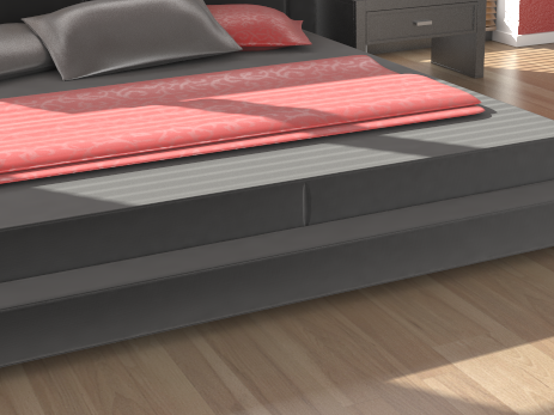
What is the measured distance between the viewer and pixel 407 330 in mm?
2555

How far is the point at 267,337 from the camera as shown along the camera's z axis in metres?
2.54

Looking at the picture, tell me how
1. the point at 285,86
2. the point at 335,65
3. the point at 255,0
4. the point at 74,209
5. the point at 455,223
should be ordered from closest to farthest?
1. the point at 74,209
2. the point at 455,223
3. the point at 285,86
4. the point at 335,65
5. the point at 255,0

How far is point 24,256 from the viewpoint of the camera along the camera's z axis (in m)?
2.44

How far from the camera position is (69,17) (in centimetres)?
395

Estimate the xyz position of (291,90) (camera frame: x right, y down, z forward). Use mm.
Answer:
(46, -374, 3381)

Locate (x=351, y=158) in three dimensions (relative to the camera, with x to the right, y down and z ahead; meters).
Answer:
(0.20, -0.13, 2.84)

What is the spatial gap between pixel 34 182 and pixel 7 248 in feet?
1.11

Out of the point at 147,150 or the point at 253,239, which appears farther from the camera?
the point at 147,150

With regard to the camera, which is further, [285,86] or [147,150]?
[285,86]

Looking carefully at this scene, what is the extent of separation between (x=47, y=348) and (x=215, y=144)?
0.82 m

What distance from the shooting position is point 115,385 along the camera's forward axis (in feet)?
7.70

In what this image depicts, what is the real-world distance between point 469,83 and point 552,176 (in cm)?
203

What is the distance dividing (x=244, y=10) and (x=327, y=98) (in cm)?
118

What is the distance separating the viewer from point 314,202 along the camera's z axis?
2.71 meters

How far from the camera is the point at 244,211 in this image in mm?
2636

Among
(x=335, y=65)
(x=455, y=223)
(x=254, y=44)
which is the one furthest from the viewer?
(x=254, y=44)

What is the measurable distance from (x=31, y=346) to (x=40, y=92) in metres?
1.50

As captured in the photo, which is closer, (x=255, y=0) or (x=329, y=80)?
(x=329, y=80)

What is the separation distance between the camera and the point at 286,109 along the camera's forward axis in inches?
124

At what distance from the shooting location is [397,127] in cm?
313

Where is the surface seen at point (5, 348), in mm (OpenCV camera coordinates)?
(-584, 304, 2318)

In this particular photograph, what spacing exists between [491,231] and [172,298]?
88cm
